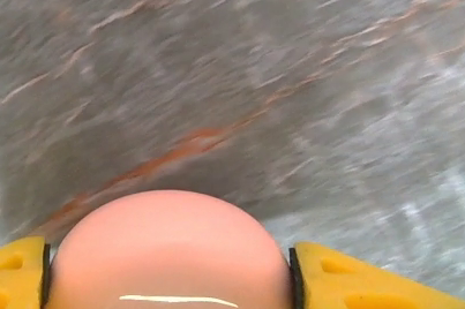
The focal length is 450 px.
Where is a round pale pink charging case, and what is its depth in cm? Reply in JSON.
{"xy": [171, 285], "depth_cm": 7.6}
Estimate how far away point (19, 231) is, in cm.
10.0
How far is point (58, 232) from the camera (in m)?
0.10
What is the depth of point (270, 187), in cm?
10.4
